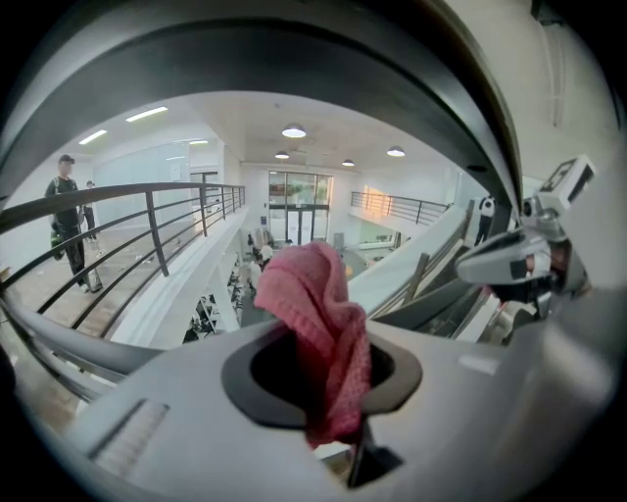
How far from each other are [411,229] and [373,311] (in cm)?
371.8

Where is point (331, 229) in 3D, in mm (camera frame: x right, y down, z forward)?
(959, -900, 8853)

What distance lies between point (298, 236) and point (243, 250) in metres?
3.16

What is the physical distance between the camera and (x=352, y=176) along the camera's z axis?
8.02 metres

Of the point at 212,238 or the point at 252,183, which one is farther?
the point at 252,183

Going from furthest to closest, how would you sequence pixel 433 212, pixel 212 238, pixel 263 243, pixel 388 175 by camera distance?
pixel 263 243
pixel 388 175
pixel 433 212
pixel 212 238

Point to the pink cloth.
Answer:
[317, 323]

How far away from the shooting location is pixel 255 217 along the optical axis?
23.117ft

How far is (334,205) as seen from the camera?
8.35 metres

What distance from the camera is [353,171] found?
7.67 m

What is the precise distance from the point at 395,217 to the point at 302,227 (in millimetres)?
4988

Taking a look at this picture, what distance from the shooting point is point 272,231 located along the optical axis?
310.83 inches

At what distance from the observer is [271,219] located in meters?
7.64

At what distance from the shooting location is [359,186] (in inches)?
306.30

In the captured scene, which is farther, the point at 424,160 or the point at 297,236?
the point at 297,236

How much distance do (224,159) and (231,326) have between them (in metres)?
4.31

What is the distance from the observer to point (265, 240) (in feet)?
24.03

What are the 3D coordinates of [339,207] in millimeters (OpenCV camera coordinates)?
(1394, -2207, 8481)
